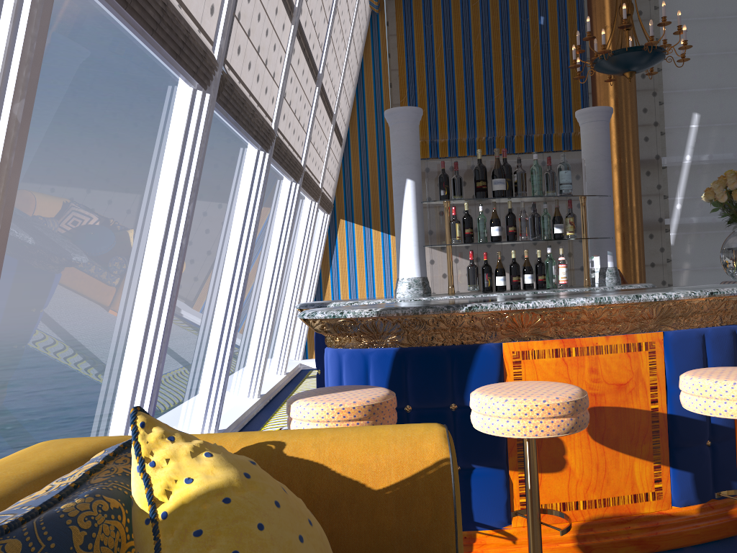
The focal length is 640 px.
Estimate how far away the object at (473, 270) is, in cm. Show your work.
Endpoints: (471, 250), (473, 291)
True span ≈ 24.4 cm
Span in the image = √((473 - 471)² + (291 - 250)²) = 41 px
Depth = focal length × true span / span in the image = 640 × 24.4 / 41 = 380.9 cm
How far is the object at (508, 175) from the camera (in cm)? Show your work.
Endpoints: (504, 148), (510, 197)
True span ≈ 29.9 cm
Span in the image = √((510 - 504)² + (197 - 148)²) = 49 px
Depth = focal length × true span / span in the image = 640 × 29.9 / 49 = 390.5 cm
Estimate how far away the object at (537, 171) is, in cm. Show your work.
Endpoints: (535, 153), (537, 196)
True span ≈ 26.2 cm
Span in the image = √((537 - 535)² + (196 - 153)²) = 43 px
Depth = focal length × true span / span in the image = 640 × 26.2 / 43 = 390.0 cm
